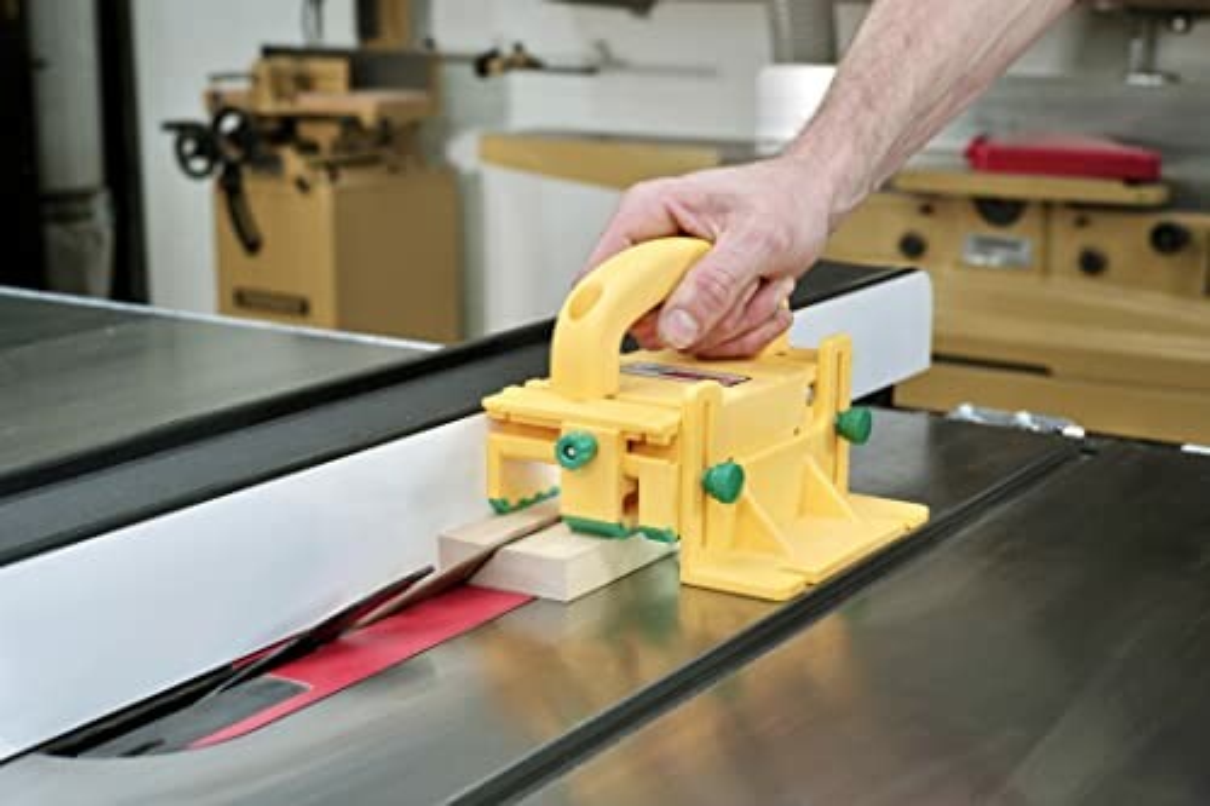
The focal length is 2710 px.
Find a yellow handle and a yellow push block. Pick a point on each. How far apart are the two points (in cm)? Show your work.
Yellow handle: pixel (613, 313), depth ≈ 144.3 cm
Yellow push block: pixel (693, 441), depth ≈ 140.8 cm
Difference across the image ≈ 7.9 cm
Depth difference = 144.3 − 140.8 = 3.5 cm
Distance = √(difference across the image² + depth difference²) = √(7.9² + 3.5²) = 8.6 cm
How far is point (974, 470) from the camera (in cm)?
164.3
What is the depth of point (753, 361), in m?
1.540
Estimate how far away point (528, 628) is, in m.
1.387
